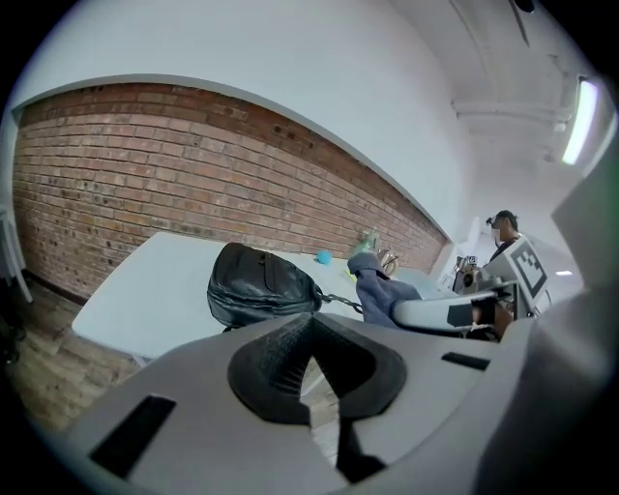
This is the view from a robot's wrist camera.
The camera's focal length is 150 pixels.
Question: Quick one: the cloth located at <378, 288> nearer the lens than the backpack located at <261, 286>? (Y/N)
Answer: Y

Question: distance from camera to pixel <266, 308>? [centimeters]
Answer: Pixel <266, 308> sits about 31.9 centimeters away.

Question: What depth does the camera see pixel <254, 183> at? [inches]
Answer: Somewhere near 26.3 inches.

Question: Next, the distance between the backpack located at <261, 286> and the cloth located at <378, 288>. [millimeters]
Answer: It's about 287 millimeters.

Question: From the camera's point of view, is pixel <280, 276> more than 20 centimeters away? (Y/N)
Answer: Y

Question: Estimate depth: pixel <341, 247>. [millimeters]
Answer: Roughly 1075 millimeters from the viewpoint.

